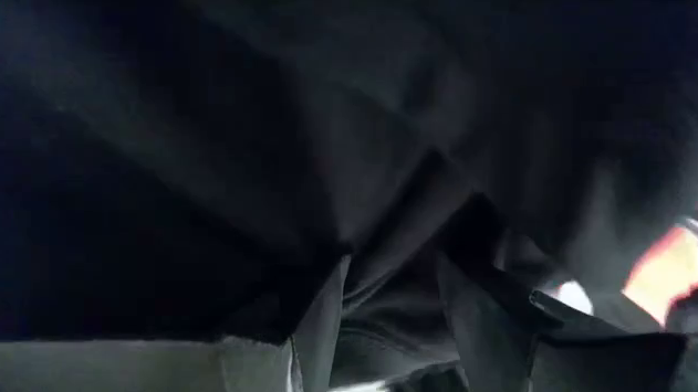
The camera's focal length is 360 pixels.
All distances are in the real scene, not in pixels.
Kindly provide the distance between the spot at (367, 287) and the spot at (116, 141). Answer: 7.4 centimeters
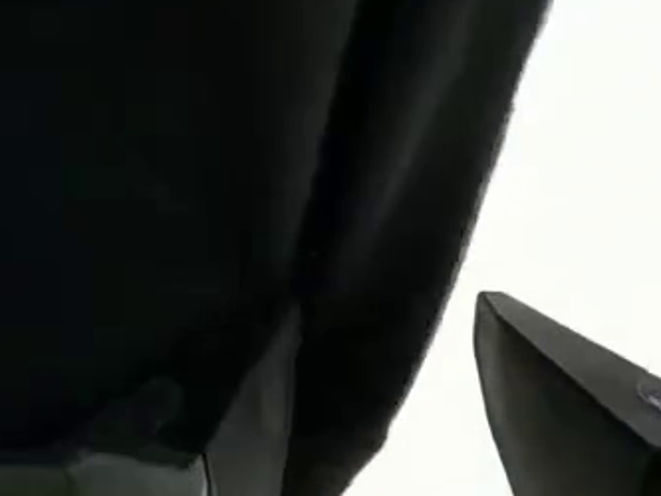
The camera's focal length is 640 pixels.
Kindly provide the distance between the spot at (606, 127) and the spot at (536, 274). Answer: 3.9 centimeters
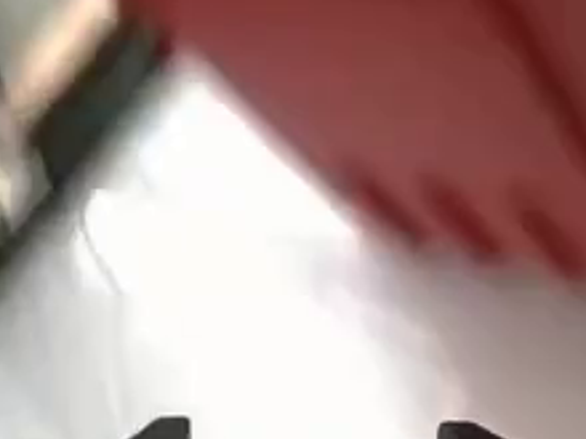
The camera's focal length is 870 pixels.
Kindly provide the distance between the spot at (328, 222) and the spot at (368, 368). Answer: 7.8 centimeters
